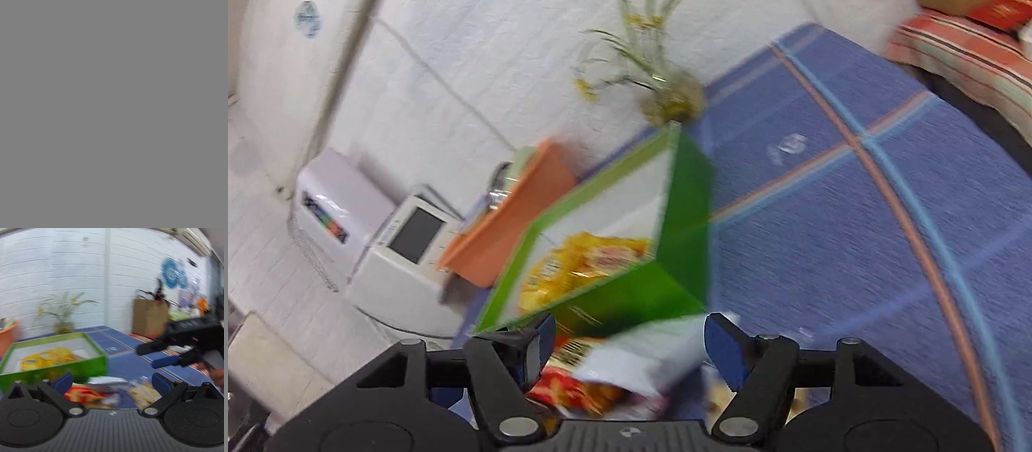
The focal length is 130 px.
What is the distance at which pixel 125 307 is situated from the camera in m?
0.875

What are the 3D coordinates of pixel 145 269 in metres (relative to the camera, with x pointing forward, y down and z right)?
(0.855, -0.538, 0.253)

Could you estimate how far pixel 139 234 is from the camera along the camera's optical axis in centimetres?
72.2

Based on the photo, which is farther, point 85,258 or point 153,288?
point 153,288

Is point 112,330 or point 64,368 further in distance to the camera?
point 112,330

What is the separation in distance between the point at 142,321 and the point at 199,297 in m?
1.223

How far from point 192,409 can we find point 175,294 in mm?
1301

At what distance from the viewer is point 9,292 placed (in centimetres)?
48.2

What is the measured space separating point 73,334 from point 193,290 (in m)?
1.540

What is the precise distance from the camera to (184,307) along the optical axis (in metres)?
1.245

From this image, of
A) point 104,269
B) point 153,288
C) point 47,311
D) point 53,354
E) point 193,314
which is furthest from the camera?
point 193,314

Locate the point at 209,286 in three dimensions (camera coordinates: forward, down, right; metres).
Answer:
(1.468, -0.868, 1.530)

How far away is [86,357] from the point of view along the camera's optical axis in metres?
0.417

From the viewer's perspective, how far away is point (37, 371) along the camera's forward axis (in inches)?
9.09

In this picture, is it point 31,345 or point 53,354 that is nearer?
point 53,354

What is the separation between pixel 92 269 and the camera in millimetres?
675

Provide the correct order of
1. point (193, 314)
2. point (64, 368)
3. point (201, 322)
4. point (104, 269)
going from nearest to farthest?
point (201, 322), point (64, 368), point (104, 269), point (193, 314)

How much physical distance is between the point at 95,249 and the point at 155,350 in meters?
0.745

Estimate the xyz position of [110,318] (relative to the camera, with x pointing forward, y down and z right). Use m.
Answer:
(0.843, -0.144, -0.010)

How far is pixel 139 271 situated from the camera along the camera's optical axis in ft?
2.734

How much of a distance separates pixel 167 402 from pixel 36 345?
444 mm

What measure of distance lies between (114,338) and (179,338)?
0.452 meters

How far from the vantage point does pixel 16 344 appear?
1.167 ft
